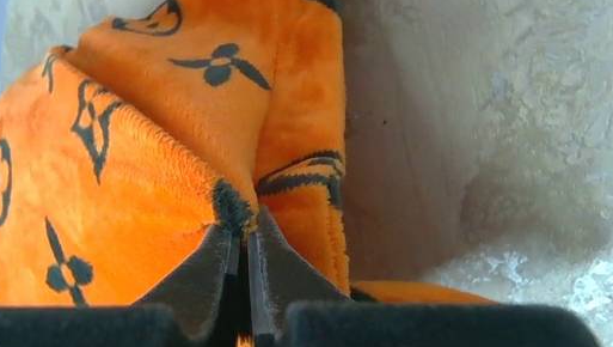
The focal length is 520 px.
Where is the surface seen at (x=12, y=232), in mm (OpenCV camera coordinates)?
(-176, 36, 293)

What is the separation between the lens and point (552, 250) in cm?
28.4

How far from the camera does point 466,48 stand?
0.904 feet

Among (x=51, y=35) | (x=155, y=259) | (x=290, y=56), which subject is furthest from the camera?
(x=51, y=35)

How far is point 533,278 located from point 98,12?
0.47 meters

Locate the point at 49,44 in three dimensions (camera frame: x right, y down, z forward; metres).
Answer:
(-0.332, -0.166, 0.633)

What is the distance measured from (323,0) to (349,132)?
0.10 m

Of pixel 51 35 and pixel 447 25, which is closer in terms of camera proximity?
pixel 447 25

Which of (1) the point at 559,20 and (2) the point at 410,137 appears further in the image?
(2) the point at 410,137

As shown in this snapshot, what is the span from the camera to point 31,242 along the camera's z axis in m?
0.28

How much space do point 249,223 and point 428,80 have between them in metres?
0.20

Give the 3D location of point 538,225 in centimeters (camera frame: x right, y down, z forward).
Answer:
(11.9, 2.7, 28.4)

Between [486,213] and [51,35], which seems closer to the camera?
[486,213]

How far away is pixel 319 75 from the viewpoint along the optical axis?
0.26 m

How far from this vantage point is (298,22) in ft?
0.90

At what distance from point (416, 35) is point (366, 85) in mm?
47

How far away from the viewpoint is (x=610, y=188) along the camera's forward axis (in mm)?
254

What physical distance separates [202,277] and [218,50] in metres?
0.19

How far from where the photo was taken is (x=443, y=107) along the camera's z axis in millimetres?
296

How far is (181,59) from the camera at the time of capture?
248mm

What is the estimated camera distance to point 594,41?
0.24m

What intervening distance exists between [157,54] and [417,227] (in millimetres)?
191

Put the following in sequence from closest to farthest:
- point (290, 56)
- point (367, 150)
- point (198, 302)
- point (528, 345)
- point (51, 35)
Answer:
point (528, 345)
point (198, 302)
point (290, 56)
point (367, 150)
point (51, 35)
